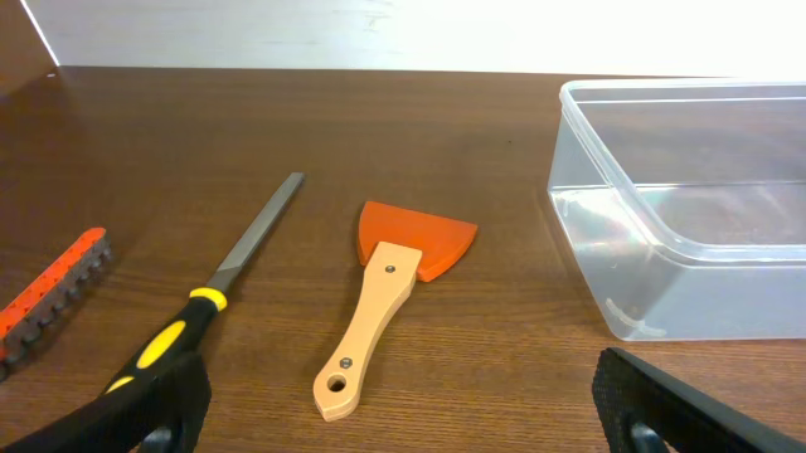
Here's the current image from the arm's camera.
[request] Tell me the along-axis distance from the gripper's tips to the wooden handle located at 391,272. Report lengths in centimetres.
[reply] About 17 centimetres along the axis.
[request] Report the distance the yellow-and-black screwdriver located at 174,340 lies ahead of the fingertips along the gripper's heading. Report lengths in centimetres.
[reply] Still 12 centimetres.
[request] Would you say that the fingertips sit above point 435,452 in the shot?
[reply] Yep.
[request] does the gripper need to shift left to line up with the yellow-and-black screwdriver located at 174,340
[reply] Yep
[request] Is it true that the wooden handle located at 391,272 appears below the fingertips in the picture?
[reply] Nope.
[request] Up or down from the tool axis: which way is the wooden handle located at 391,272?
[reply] For pointing at the wooden handle located at 391,272, the required vertical shift in the gripper's frame is down.
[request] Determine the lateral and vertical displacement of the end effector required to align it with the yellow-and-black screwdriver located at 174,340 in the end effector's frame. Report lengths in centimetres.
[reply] It's 14 centimetres to the left and 9 centimetres down.
